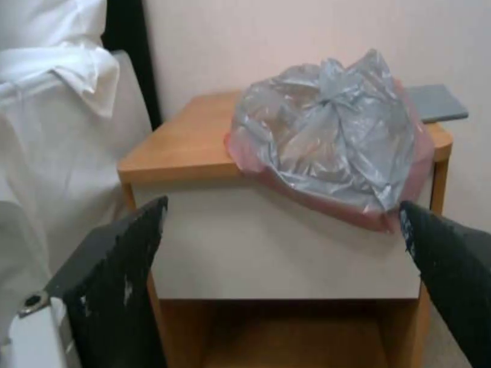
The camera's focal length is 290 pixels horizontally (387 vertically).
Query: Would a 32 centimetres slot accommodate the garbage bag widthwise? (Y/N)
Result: Y.
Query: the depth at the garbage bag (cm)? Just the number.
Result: 30.9
